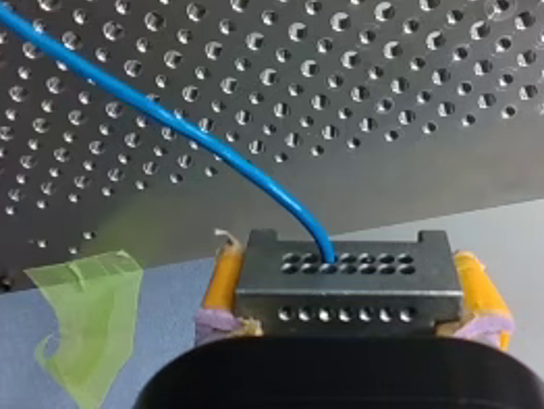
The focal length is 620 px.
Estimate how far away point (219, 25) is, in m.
0.281
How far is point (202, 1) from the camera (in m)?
0.273
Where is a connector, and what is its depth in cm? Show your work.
Position in the image: (335, 275)
Edge pixels: (237, 283), (459, 283)
Span in the image = 459 - 237 = 222 px
Real span ≈ 4.1 cm
Depth = focal length · real span / span in the image = 620 · 4.1 / 222 = 11.5 cm
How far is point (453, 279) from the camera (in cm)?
11.5
